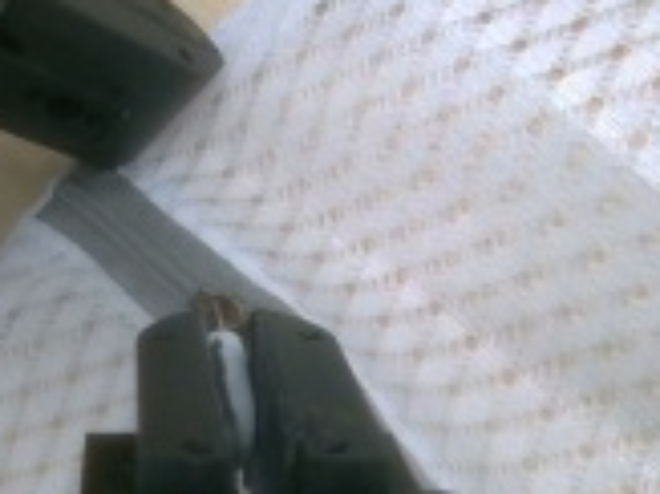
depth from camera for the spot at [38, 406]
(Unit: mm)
134
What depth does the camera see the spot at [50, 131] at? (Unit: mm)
129
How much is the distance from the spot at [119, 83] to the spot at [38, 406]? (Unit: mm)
52
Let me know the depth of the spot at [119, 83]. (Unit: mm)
129
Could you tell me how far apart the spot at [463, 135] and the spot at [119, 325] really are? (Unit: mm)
61
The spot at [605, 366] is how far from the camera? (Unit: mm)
130
